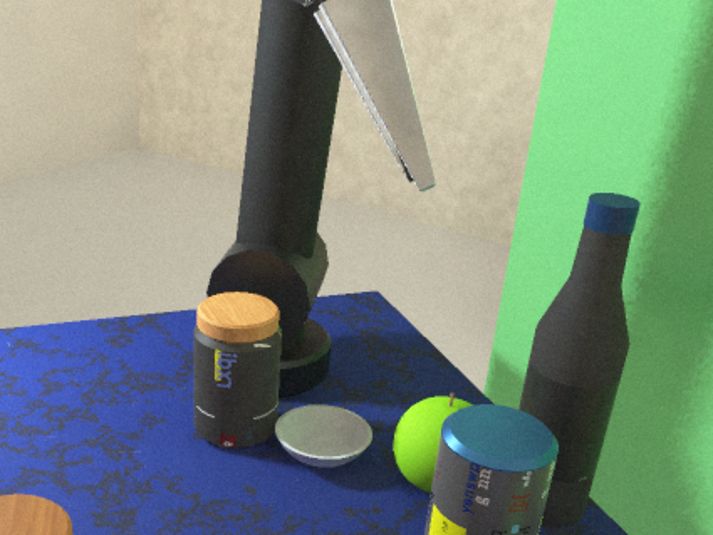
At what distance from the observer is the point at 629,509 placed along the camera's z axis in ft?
2.848

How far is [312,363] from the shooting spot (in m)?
0.739

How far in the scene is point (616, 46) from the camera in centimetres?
85.4

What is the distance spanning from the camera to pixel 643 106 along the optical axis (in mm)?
826

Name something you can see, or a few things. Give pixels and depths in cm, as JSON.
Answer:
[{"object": "bowl", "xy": [322, 435], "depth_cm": 68.2}, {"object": "bottle", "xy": [582, 354], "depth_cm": 55.6}]

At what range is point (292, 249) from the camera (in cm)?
70.8
